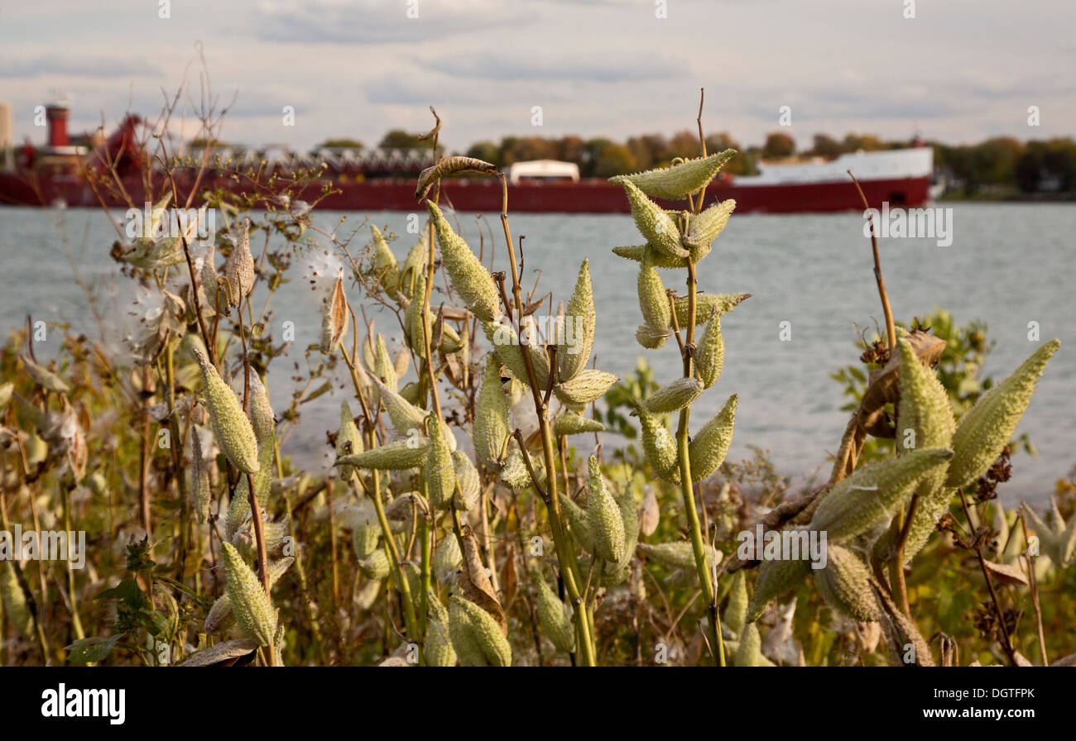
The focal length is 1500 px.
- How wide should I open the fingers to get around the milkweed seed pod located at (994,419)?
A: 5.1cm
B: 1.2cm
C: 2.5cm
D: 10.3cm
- C: 2.5cm
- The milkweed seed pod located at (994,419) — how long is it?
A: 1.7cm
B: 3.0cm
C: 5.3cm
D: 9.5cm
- D: 9.5cm
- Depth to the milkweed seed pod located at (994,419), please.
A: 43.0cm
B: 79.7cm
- B: 79.7cm
